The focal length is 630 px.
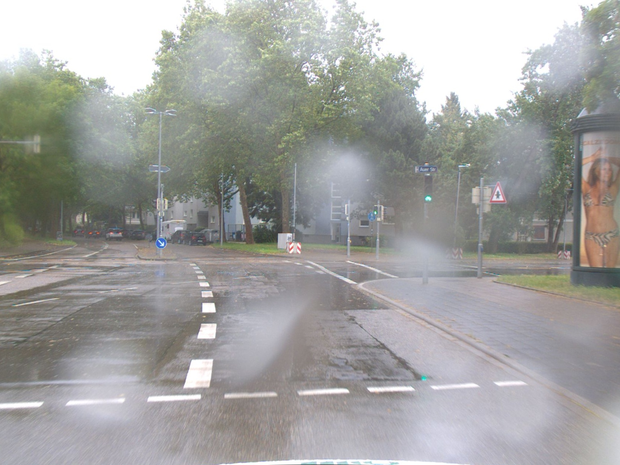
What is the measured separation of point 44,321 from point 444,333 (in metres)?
6.53

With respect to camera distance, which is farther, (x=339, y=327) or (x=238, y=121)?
(x=238, y=121)

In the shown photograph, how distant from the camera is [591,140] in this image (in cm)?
1643

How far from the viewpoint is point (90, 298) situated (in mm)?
14183

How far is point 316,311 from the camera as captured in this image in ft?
39.6

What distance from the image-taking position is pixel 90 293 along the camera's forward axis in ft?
50.7

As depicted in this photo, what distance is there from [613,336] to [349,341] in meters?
3.87

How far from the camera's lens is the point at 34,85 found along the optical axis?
45.3m

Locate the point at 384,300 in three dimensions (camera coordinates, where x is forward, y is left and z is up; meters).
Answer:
(14.24, -1.71, -1.48)

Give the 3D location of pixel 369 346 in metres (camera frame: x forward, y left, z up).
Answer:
(8.52, -0.81, -1.48)

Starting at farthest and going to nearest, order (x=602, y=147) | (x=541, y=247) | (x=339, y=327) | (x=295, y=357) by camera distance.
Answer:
(x=541, y=247), (x=602, y=147), (x=339, y=327), (x=295, y=357)

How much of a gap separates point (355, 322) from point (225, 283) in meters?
8.15

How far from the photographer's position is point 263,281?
1928cm

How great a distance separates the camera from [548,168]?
4711cm

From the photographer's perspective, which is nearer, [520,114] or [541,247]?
[520,114]

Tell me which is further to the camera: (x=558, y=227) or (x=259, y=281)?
(x=558, y=227)

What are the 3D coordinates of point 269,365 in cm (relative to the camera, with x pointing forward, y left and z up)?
(716, 46, -145)

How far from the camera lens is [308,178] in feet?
145

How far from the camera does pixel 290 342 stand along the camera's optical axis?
28.8 feet

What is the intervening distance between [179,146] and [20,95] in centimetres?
1169

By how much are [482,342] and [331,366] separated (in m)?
2.67

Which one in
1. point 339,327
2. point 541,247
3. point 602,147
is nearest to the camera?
point 339,327

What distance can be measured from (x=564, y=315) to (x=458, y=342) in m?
3.55
